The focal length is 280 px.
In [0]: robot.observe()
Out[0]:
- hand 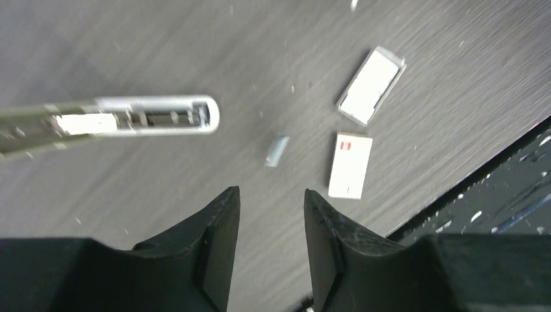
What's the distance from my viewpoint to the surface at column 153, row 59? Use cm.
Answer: Around 22.7 cm.
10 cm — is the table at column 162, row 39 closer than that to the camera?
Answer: No.
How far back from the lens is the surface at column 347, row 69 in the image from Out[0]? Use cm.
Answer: Around 23.4 cm.
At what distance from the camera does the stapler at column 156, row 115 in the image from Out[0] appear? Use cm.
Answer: Around 21.4 cm.
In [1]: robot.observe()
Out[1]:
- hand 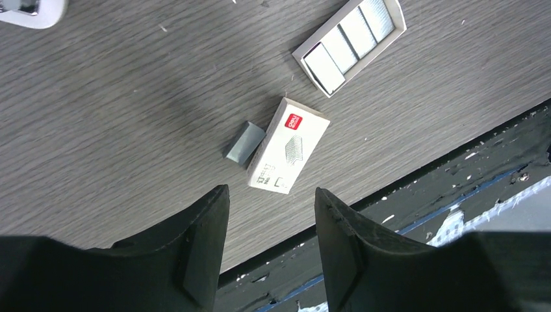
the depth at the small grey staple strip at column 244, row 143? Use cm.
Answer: Around 16.8 cm.
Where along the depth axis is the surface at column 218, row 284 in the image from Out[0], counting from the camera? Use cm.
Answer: Around 9.3 cm.
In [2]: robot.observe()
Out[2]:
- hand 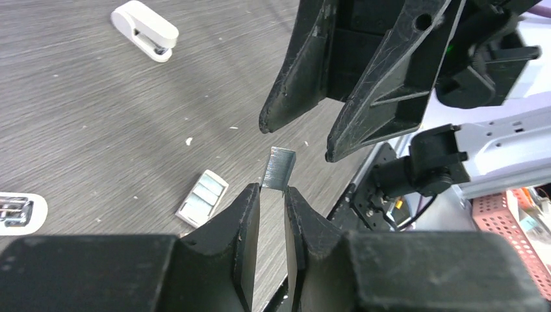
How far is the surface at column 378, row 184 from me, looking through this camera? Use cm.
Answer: Around 48.1 cm.
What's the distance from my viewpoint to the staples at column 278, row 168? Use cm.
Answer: Around 13.8 cm.
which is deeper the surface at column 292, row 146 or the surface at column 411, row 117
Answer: The surface at column 292, row 146.
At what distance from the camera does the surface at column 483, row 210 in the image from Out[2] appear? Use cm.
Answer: Around 70.9 cm.
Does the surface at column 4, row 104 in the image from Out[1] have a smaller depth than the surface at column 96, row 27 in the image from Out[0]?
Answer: Yes.
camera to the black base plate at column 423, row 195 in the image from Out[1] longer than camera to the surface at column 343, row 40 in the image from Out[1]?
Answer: Yes.
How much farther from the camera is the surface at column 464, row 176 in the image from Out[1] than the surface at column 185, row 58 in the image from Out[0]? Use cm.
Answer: 3.7 cm.
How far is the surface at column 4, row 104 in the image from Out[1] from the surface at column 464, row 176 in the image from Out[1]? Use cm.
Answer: Around 33.3 cm.
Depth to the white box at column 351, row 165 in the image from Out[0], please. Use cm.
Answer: Around 24.2 cm.
